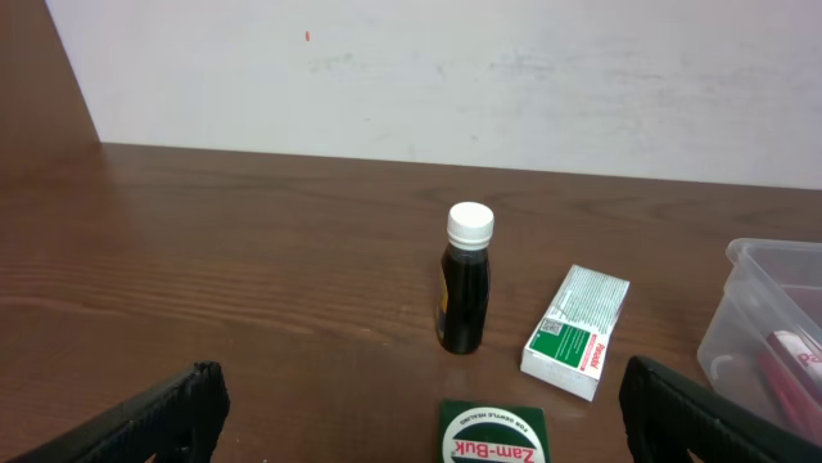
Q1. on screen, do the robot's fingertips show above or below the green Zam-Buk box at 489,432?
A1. In the photo, the robot's fingertips are above the green Zam-Buk box at 489,432.

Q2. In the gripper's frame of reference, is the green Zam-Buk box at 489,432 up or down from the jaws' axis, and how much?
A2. Move 13.3 centimeters down.

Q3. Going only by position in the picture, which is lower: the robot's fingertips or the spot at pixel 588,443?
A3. In the picture, the spot at pixel 588,443 appears lower than the robot's fingertips.

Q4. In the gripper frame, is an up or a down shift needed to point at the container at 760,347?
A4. Shift down.

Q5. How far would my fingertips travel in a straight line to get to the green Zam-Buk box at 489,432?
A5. The gap is 16.7 centimeters.

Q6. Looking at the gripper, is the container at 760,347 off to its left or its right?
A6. Going by the photo, right.

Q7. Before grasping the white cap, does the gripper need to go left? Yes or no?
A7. No.

